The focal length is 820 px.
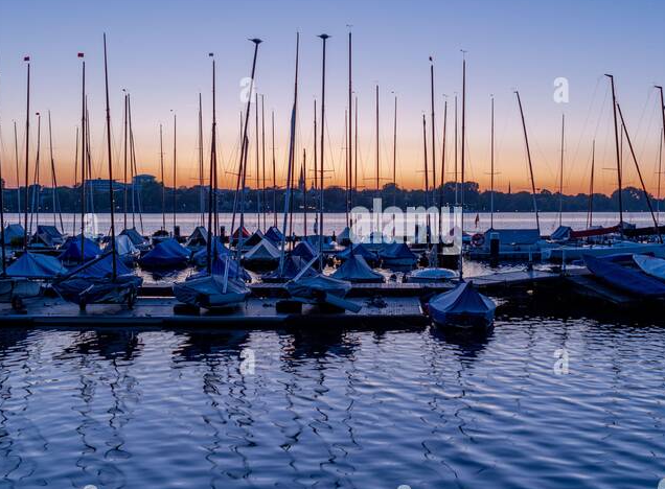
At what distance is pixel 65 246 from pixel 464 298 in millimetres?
46358

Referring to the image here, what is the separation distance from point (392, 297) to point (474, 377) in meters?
21.4

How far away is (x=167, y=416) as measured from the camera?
22.2 m

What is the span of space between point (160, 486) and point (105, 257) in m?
34.0

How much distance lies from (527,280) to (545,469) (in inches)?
1480

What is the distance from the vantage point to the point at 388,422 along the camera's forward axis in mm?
20994

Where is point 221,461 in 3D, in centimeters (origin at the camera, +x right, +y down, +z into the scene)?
(-237, 470, 1775)

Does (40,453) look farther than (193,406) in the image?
No

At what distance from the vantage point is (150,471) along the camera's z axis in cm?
1705

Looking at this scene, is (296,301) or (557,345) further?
(296,301)

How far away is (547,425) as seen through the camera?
20.0 metres

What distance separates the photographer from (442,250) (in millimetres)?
78011

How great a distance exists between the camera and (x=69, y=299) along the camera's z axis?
44.5 m

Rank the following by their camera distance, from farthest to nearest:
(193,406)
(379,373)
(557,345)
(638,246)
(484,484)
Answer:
(638,246)
(557,345)
(379,373)
(193,406)
(484,484)

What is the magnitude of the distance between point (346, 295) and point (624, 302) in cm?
1638

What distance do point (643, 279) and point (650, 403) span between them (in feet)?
93.1

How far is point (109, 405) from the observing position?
2339 cm

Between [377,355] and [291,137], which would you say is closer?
[377,355]

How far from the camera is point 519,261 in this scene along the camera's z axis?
7558 centimetres

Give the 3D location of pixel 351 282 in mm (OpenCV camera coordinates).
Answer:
(1341, 2535, 53573)

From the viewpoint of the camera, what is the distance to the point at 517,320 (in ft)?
139

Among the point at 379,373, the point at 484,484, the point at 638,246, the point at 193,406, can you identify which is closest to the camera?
the point at 484,484

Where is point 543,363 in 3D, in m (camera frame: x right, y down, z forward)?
(7.80, 4.40, 29.49)
